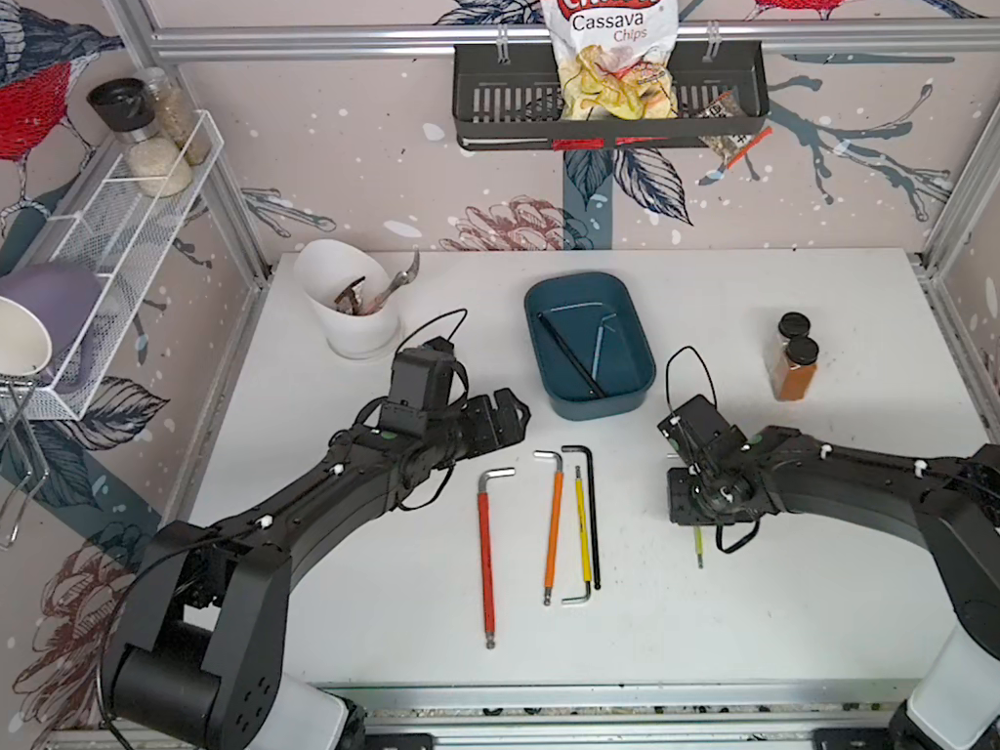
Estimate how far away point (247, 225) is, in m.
1.205
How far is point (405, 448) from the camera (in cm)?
66.6
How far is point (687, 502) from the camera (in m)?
0.849
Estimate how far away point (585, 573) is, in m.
0.884
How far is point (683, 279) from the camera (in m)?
1.223
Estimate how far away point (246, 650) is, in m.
0.438
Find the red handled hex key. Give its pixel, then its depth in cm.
(482, 493), 95.7 cm
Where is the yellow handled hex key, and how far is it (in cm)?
(579, 486), 96.3 cm
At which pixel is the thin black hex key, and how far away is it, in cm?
(593, 386), 106.2 cm
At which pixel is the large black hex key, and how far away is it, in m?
(595, 530), 0.922 m
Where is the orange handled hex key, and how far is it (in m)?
(557, 517), 0.934 m
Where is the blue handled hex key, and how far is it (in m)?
(596, 355), 1.099 m
